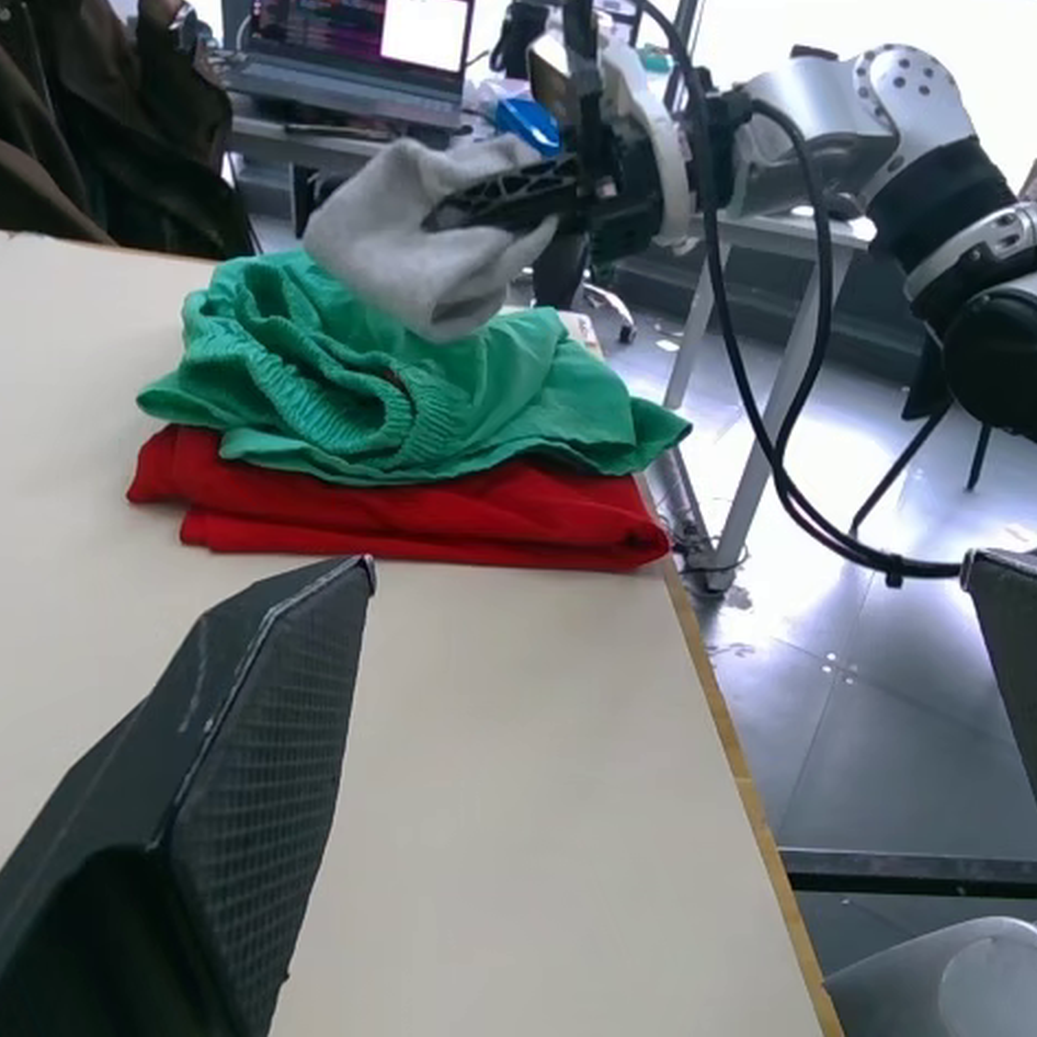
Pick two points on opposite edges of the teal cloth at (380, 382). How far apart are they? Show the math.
Physical size ≈ 22.9 cm
Edges: (184, 337), (667, 449)
Apparent size = √((667 − 184)² + (449 − 337)²) = 496 px
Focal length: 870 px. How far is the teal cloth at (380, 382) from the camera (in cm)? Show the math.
Distance = focal length × physical size ÷ apparent size = 870 × 22.9 ÷ 496 = 40.2 cm
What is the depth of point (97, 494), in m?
0.354
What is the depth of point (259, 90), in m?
1.109
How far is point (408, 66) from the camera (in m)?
1.305
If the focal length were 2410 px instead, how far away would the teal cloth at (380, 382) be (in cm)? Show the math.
Distance = focal length × physical size ÷ apparent size = 2410 × 22.9 ÷ 496 = 111.3 cm
